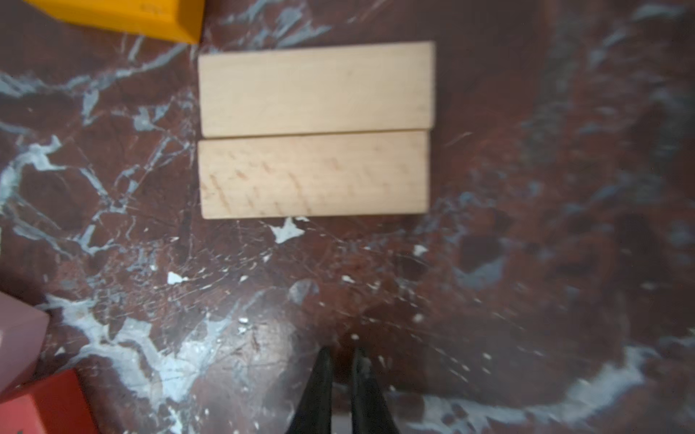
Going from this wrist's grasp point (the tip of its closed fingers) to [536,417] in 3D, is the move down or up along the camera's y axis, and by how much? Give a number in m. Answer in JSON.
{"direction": "down", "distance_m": 0.022}

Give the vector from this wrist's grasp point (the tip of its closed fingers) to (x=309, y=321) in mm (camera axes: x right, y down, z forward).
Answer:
(-11, -12, 4)

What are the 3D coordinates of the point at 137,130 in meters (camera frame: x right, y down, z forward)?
(-0.080, -0.033, 0.097)

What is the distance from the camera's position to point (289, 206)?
82 mm

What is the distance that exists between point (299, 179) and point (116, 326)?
10.0cm

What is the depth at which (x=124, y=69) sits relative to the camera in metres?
0.096

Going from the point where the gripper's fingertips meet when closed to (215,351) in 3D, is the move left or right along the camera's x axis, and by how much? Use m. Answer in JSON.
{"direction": "left", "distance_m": 0.050}

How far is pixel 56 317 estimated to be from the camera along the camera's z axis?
0.342ft

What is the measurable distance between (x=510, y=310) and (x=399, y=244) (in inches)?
1.91

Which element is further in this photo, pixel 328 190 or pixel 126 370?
pixel 126 370

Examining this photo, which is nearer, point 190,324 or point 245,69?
point 245,69

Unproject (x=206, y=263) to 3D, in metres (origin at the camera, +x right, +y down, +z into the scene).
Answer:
(-0.053, 0.017, 0.099)

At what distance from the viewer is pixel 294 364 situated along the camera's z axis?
0.100 metres

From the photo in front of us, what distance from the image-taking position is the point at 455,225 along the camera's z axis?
0.304 ft

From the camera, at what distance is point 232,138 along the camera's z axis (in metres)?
0.082

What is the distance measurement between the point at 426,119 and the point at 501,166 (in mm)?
37

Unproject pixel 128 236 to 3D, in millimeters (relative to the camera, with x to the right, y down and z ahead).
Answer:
(-86, 7, 100)

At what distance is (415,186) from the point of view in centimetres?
7.9

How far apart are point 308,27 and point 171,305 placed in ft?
0.380

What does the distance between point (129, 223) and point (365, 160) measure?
0.098m

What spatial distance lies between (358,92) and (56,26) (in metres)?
0.123

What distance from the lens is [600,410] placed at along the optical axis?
94 millimetres

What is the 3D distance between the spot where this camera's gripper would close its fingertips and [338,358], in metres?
0.005

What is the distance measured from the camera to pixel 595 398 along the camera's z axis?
9.4 centimetres

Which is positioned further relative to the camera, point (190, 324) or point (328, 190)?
point (190, 324)
